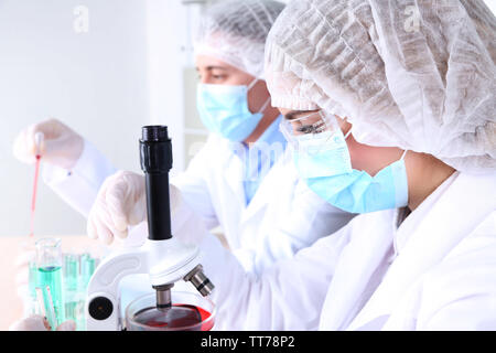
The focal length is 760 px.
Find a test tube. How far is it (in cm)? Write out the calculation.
Pixel: (51, 276)
Edge pixels: (45, 238), (56, 325)
Span in the image = √((56 - 45)² + (325 - 238)²) = 88 px
Physical span ≈ 10.2 cm
Depth = focal length · physical span / span in the image = 760 · 10.2 / 88 = 88.1 cm
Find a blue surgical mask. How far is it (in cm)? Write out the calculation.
Pixel: (353, 181)
Edge pixels: (295, 164), (407, 196)
Span in the image = √((407 - 295)² + (196 - 164)²) = 116 px
Physical span ≈ 12.8 cm
Depth = focal length · physical span / span in the image = 760 · 12.8 / 116 = 83.9 cm
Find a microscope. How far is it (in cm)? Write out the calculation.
Pixel: (155, 247)
Edge pixels: (120, 329), (166, 128)
Span in the image = √((166 - 120)² + (329 - 128)²) = 206 px
Physical span ≈ 18.1 cm
Depth = focal length · physical span / span in the image = 760 · 18.1 / 206 = 66.8 cm
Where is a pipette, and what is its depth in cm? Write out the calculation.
Pixel: (36, 172)
Edge pixels: (31, 236), (39, 132)
Span in the image = √((39 - 31)² + (236 - 132)²) = 104 px
Physical span ≈ 15.9 cm
Depth = focal length · physical span / span in the image = 760 · 15.9 / 104 = 116.2 cm
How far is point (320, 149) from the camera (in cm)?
82.6
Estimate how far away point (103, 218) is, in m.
0.86
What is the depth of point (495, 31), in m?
0.76
